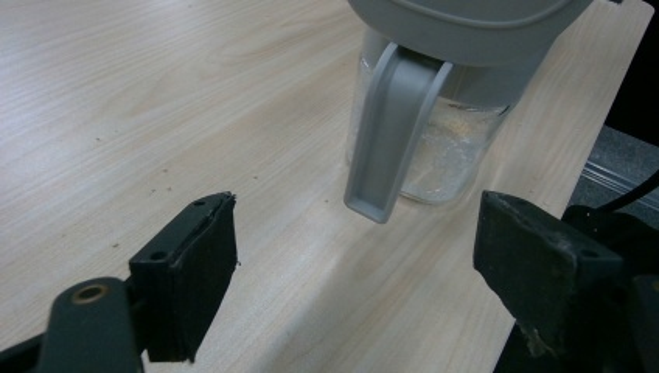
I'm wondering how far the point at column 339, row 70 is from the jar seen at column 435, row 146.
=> 13.9 centimetres.
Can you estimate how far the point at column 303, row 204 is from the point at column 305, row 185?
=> 1.3 centimetres.
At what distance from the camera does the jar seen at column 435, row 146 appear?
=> 15.6 centimetres.
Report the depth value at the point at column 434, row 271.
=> 16.3 centimetres.
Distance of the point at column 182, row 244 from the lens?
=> 7.1 centimetres.
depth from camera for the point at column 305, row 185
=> 19.2 centimetres.
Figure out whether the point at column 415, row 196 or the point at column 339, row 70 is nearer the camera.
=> The point at column 415, row 196.
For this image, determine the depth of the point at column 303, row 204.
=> 18.4 centimetres.
